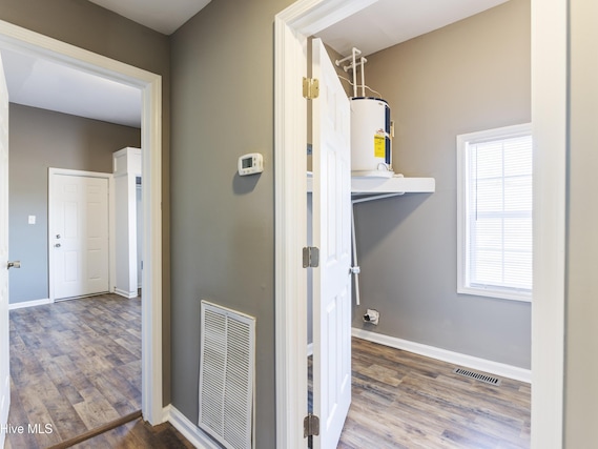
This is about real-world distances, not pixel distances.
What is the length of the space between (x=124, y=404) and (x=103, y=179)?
4.21 m

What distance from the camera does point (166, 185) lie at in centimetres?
206

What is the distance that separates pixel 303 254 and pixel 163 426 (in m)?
1.54

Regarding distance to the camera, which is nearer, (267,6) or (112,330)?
(267,6)

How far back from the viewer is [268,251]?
146 centimetres

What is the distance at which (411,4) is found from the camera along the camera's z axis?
96.5 inches

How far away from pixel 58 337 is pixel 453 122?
14.7ft

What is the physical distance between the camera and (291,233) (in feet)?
4.50

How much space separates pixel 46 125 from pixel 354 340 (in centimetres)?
519

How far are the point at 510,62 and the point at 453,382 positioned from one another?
248 cm

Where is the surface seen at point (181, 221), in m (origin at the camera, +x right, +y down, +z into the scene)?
(-0.74, -0.02, 1.98)

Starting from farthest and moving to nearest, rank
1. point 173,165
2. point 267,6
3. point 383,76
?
point 383,76, point 173,165, point 267,6

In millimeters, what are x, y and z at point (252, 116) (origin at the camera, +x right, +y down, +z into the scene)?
(-220, -515, 1516)

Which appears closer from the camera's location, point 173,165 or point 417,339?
point 173,165

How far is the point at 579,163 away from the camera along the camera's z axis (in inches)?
30.0

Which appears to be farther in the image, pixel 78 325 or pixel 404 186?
pixel 78 325

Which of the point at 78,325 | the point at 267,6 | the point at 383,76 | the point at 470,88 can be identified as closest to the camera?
the point at 267,6

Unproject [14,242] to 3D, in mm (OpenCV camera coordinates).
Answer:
(-3941, 247, 4363)

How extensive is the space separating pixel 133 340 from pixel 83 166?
10.5 ft

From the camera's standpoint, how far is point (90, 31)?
174 cm

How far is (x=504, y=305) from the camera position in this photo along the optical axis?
257 cm

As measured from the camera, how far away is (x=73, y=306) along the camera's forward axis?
4.56 meters

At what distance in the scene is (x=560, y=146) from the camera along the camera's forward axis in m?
0.78
